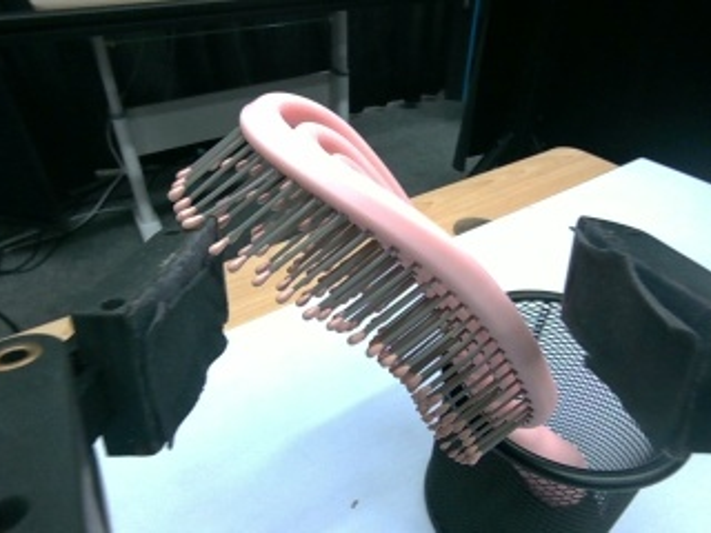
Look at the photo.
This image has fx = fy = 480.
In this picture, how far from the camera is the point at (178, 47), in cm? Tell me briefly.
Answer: The z-distance from the camera to the point at (178, 47) is 157.8 cm.
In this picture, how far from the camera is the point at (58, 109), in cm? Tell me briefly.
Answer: The z-distance from the camera to the point at (58, 109) is 137.0 cm.
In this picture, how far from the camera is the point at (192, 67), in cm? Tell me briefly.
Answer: The z-distance from the camera to the point at (192, 67) is 163.2 cm.
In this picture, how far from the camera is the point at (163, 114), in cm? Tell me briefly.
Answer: The z-distance from the camera to the point at (163, 114) is 152.8 cm.
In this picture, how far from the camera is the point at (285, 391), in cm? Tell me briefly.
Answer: The z-distance from the camera to the point at (285, 391) is 29.1 cm.
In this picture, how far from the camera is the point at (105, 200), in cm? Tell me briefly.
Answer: The z-distance from the camera to the point at (105, 200) is 178.6 cm.
